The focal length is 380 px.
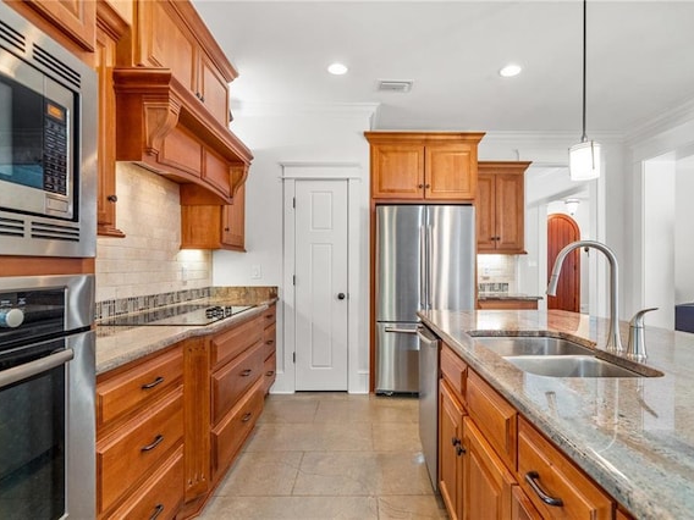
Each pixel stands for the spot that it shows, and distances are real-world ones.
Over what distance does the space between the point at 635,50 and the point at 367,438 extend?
3.46 metres

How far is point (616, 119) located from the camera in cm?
401

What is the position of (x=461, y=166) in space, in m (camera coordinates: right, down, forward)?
(1.13, -0.92, 3.67)

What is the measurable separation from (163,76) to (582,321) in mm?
2439

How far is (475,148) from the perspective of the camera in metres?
3.67

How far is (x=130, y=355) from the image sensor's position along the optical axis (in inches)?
51.9

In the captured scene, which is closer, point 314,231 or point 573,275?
point 314,231

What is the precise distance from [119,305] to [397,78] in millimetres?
2673

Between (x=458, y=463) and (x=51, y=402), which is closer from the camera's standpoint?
(x=51, y=402)

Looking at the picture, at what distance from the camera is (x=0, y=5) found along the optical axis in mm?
809

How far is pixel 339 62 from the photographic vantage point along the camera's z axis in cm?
295

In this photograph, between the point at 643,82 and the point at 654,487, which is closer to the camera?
the point at 654,487

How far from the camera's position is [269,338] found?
3408 millimetres

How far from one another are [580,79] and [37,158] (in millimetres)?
3743

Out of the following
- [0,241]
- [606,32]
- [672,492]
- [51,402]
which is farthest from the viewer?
[606,32]

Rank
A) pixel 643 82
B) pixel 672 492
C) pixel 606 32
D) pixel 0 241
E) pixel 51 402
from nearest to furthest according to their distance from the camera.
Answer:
1. pixel 672 492
2. pixel 0 241
3. pixel 51 402
4. pixel 606 32
5. pixel 643 82

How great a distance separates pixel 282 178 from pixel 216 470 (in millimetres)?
2557

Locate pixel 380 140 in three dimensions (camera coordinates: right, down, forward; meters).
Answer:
(0.33, -1.16, 3.67)

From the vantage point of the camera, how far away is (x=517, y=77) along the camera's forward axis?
123 inches

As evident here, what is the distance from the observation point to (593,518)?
63 cm

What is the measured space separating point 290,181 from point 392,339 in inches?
71.8

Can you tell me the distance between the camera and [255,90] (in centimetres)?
350

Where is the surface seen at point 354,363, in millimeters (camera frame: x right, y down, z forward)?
(84, 1006, 3690)
